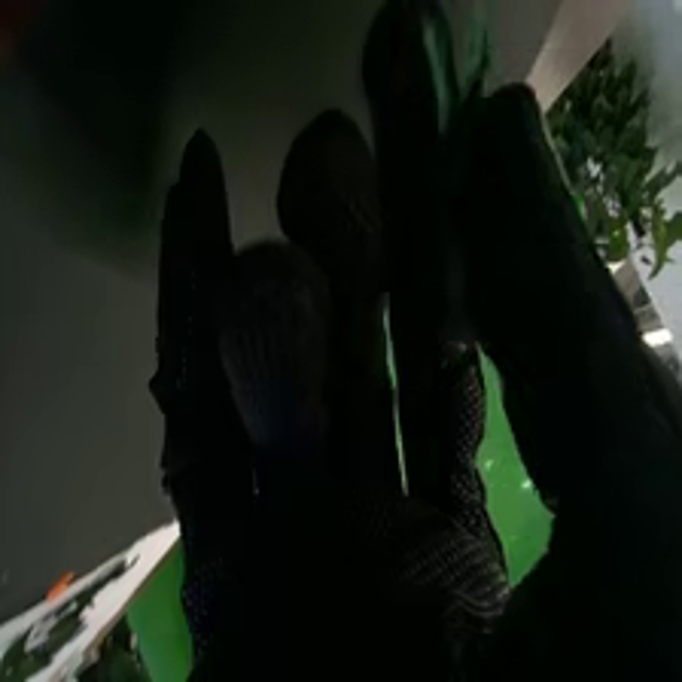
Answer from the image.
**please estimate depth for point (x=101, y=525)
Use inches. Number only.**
9.3

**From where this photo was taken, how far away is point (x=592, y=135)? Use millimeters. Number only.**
2279

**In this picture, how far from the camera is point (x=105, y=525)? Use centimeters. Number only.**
24.0

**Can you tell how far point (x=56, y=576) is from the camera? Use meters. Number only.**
0.223

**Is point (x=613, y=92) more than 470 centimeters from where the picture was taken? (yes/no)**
no

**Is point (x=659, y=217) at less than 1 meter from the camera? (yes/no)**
no

